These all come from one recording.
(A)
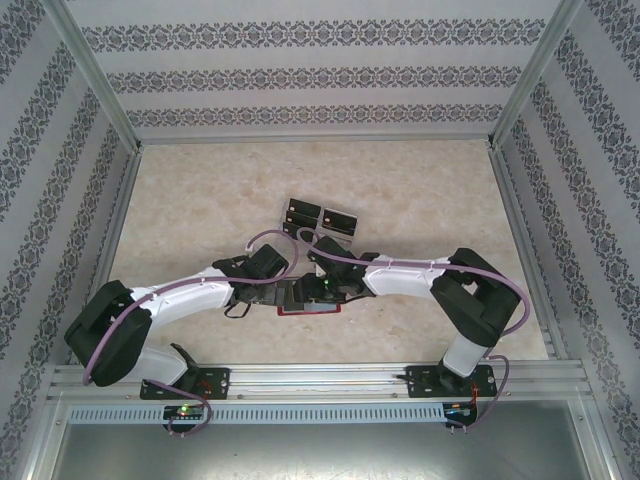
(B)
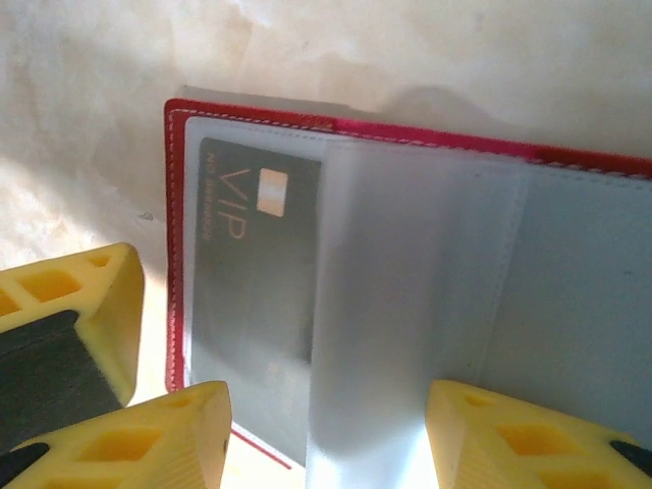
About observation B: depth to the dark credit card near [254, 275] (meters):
0.117
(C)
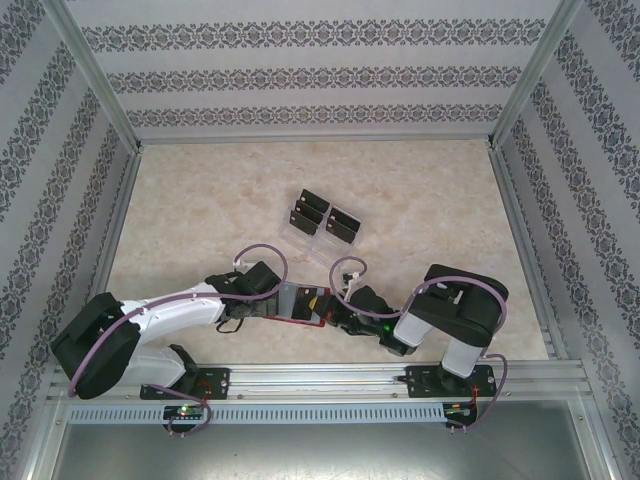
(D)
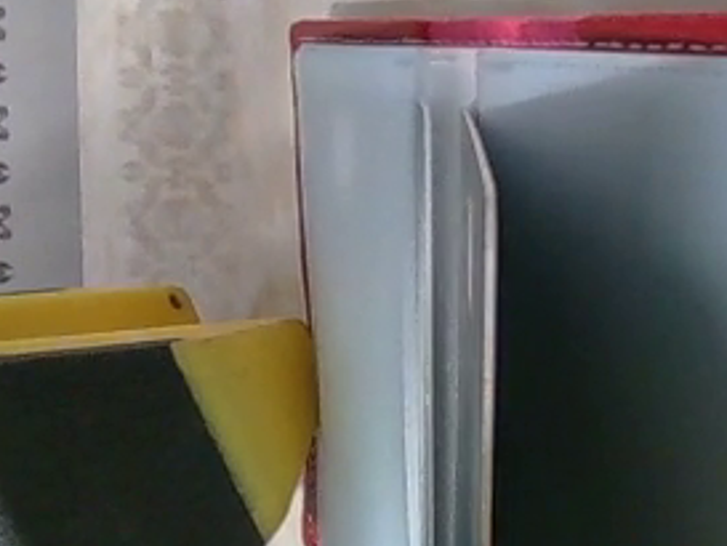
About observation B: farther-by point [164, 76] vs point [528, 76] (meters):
0.050
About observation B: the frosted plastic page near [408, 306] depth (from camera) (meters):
0.092
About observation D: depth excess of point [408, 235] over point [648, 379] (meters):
0.045
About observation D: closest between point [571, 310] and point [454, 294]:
point [571, 310]
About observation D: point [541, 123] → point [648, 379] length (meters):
0.029
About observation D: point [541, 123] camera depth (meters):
0.109
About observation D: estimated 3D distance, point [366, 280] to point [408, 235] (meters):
0.017
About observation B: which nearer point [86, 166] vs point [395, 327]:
point [395, 327]
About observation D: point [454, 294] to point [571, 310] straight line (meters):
0.024
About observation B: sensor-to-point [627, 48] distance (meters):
0.065
